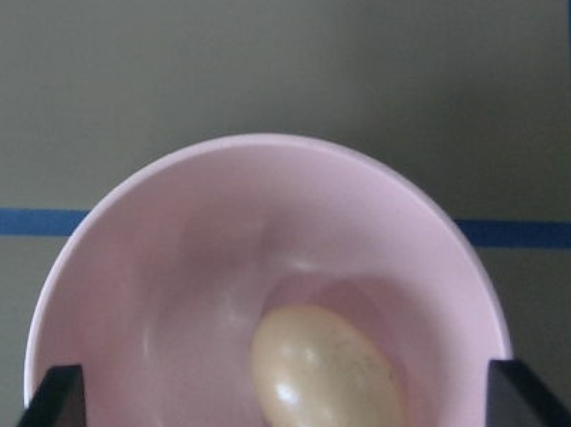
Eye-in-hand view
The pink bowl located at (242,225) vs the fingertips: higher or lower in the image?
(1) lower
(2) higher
2

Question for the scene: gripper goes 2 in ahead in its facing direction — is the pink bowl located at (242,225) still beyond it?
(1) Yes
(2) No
1

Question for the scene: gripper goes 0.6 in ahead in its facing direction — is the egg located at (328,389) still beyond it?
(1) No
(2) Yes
2

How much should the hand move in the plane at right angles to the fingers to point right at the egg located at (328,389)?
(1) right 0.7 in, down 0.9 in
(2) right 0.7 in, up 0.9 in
1

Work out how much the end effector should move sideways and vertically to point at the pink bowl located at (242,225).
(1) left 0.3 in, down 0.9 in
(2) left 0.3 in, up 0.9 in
2

